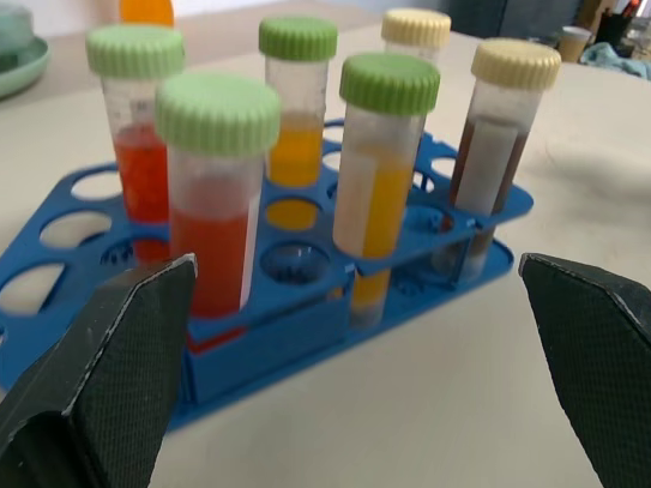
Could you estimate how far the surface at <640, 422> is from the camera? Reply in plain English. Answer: From the lens, the surface at <640, 422> is about 6.7 cm away.
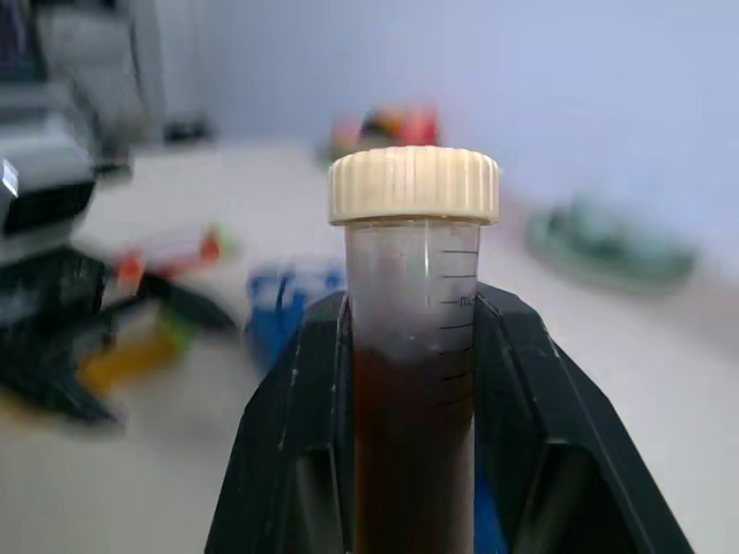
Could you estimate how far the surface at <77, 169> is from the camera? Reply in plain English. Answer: From the lens, the surface at <77, 169> is about 18.6 cm away.
